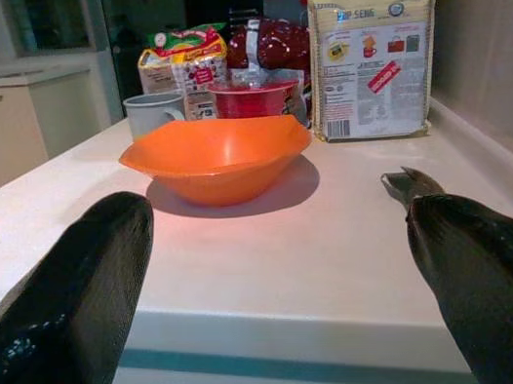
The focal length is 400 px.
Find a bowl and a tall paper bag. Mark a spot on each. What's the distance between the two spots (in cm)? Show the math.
Bowl: at (217, 156), depth ≈ 46.0 cm
Tall paper bag: at (369, 50), depth ≈ 48.8 cm
Offset in the image plane ≈ 22.7 cm
Depth offset = 48.8 - 46.0 = 2.8 cm
Straight-line distance = √(offset in the image plane² + depth offset²) = √(22.7² + 2.8²) = 22.9 cm
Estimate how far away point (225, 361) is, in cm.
27.1
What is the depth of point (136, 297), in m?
0.09
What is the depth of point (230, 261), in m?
0.29
